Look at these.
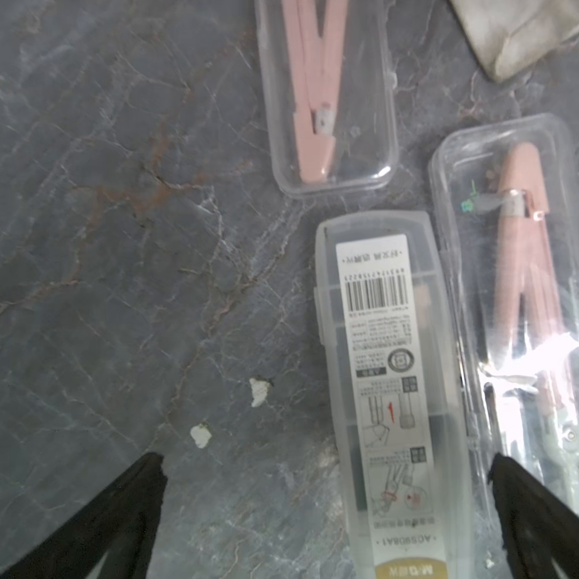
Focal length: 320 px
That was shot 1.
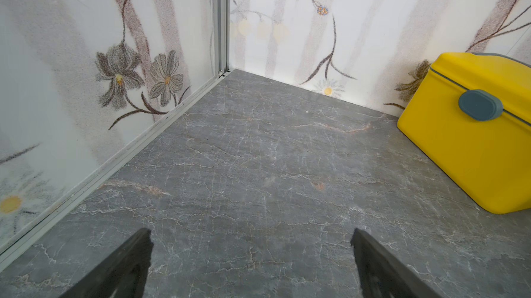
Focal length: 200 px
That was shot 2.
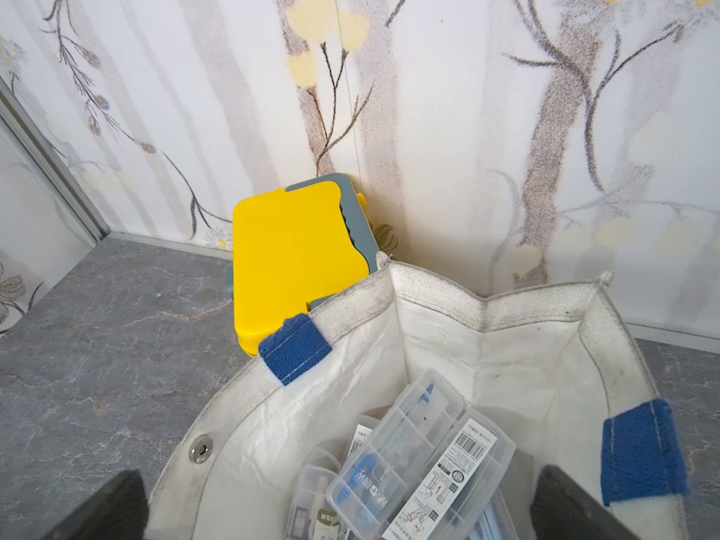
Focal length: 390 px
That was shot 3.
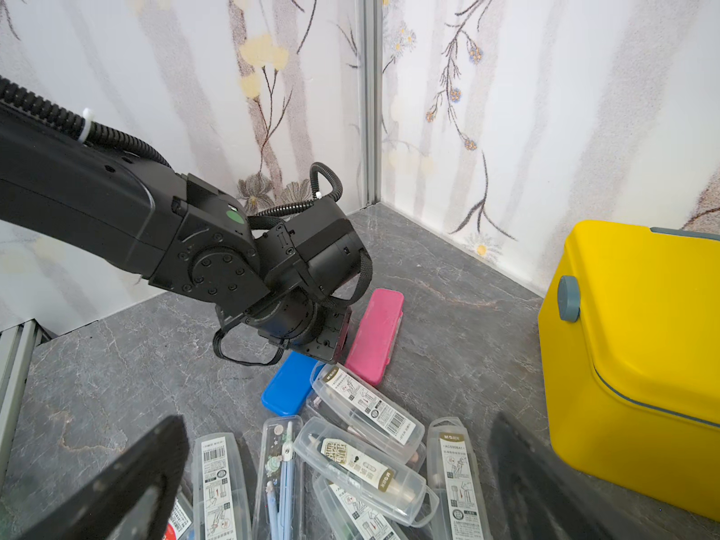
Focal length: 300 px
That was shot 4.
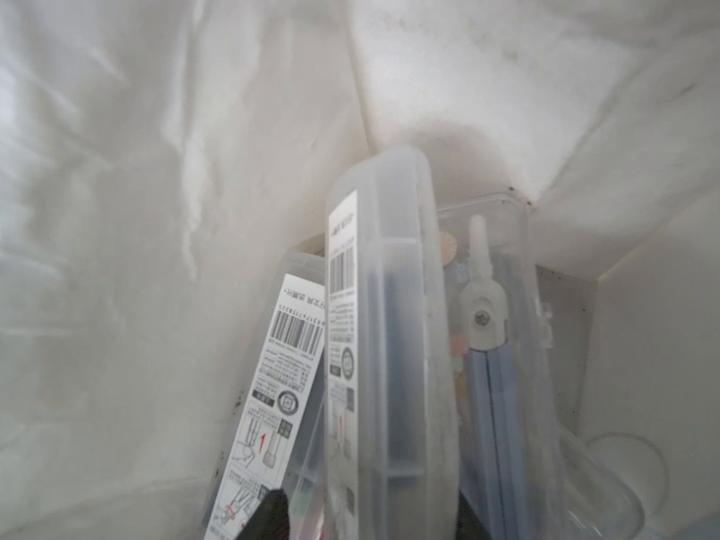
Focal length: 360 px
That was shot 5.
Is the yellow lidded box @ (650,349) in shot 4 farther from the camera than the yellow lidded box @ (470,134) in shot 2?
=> no
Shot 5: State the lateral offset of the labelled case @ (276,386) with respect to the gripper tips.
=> left 2.7 centimetres
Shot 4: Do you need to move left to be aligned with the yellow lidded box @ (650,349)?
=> no
